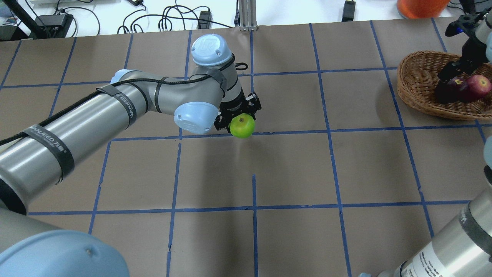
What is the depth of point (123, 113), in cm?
45.5
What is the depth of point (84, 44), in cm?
109.4
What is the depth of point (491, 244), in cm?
32.3
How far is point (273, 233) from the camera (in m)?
0.752
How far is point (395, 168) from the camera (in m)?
0.810
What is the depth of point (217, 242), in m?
0.750
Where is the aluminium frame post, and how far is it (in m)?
(247, 12), 0.986 m
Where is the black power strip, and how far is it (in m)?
(204, 15), 1.196 m
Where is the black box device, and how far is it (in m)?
(46, 26), 1.227 m
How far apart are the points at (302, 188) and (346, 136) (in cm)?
22.6
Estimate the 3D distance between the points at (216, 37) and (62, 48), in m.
0.904
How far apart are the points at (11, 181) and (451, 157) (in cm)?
102.4
